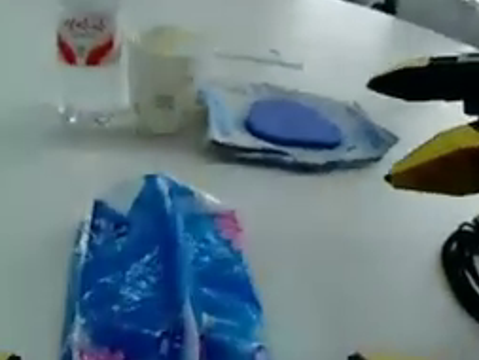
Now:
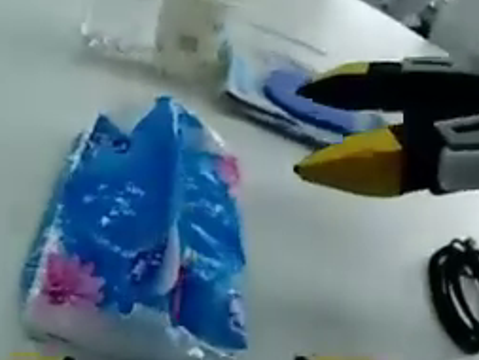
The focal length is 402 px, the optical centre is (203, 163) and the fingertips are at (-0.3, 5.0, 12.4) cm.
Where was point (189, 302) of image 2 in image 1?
out of view
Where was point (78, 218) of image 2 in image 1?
[98, 309]
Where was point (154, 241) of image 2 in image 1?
[172, 322]
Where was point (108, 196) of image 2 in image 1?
[122, 281]
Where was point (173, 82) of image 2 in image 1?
[157, 141]
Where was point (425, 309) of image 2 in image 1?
[444, 297]
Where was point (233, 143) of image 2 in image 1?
[228, 196]
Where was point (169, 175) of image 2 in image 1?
[173, 249]
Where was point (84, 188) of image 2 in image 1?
[97, 278]
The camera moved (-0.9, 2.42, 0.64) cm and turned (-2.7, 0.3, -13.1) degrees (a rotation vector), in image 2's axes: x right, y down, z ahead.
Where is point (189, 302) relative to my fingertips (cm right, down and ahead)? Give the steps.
Match in image 1: out of view, so can't triangulate
Depth by eye: about 17.0 cm
Right of the camera: about -0.6 cm
Down from the camera: about 6.1 cm
From the fingertips = (right, down, depth) - fingertips = (-0.6, 6.1, 17.0) - (-0.3, 5.0, 12.4) = (-0.3, 1.1, 4.6) cm
Would closing now pinch that exact spot? no
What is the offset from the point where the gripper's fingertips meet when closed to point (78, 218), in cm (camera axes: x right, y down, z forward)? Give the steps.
Match in image 1: (98, 309)
Lens distortion: too large to triangulate
Depth by eye: about 18.3 cm
Right of the camera: about -5.9 cm
Down from the camera: about 2.6 cm
From the fingertips = (right, down, depth) - fingertips = (-5.9, 2.6, 18.3) - (-0.3, 5.0, 12.4) = (-5.6, -2.4, 5.9) cm
Would closing now pinch that exact spot? no
